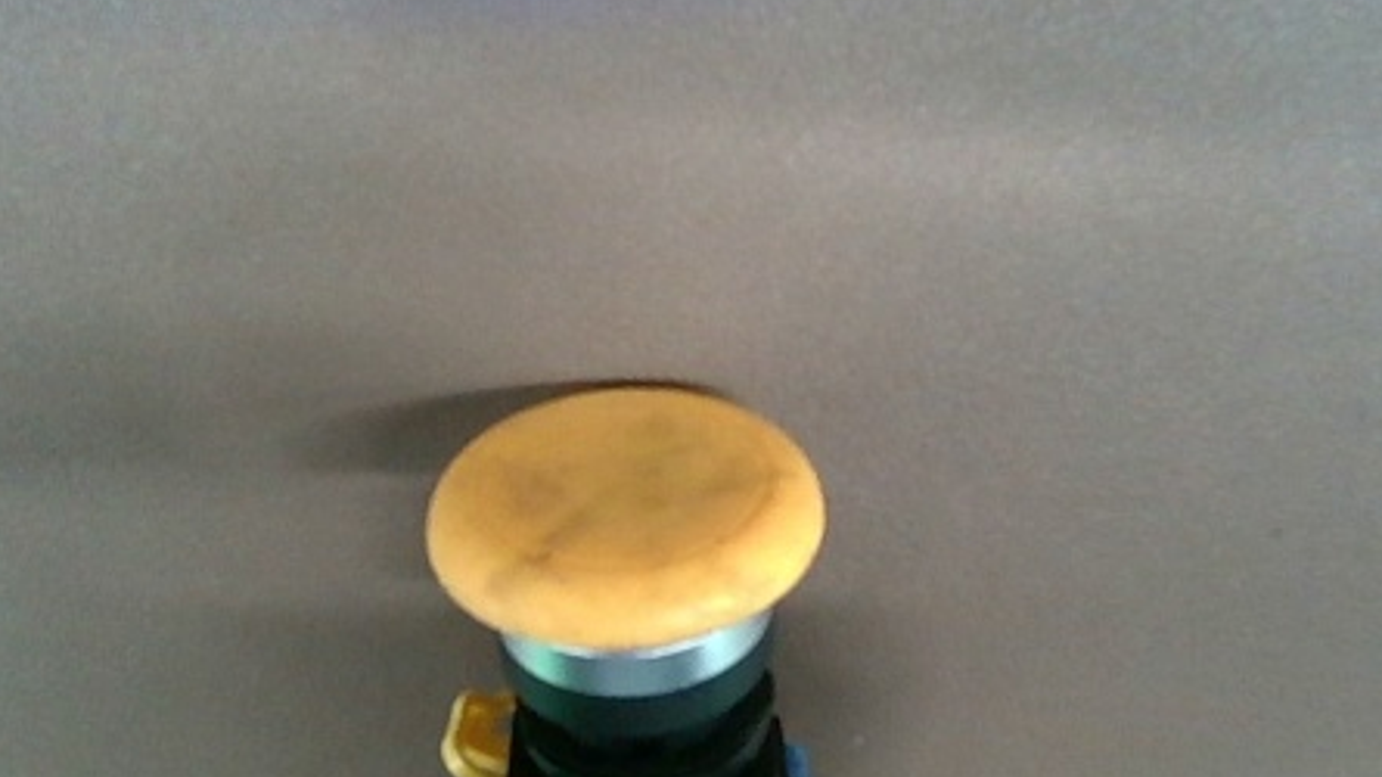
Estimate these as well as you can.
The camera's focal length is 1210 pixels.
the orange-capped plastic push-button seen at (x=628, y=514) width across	0.04 metres
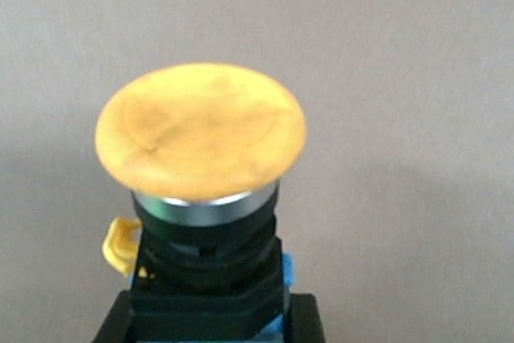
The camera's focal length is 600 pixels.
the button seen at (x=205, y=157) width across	0.04 metres
